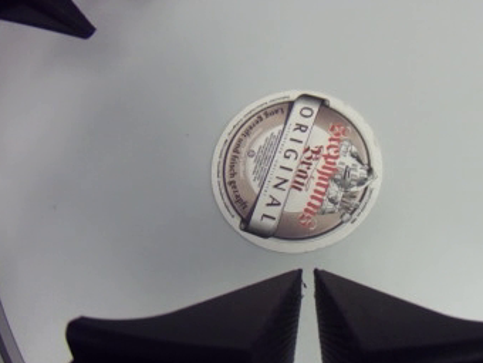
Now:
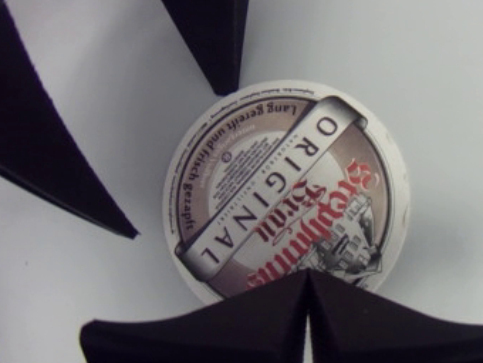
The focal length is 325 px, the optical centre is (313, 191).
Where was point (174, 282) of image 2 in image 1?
[187, 179]
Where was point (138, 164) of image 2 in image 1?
[158, 114]
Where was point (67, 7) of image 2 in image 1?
hidden
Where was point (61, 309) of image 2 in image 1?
[89, 231]
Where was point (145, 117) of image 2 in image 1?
[161, 86]
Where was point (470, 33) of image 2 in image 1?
[366, 18]
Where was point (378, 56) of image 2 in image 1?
[308, 37]
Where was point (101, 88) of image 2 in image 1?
[123, 74]
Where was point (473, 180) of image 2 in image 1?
[371, 95]
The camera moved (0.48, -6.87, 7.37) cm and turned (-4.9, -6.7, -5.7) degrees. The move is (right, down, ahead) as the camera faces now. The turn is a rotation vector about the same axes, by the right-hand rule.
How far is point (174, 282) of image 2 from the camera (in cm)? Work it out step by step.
Same point in image 1: (187, 179)
Lens distortion: too large to triangulate
Estimated depth ~ 12.4 cm
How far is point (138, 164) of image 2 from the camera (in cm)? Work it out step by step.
Same point in image 1: (158, 114)
Lens distortion: too large to triangulate
Estimated depth ~ 13.6 cm
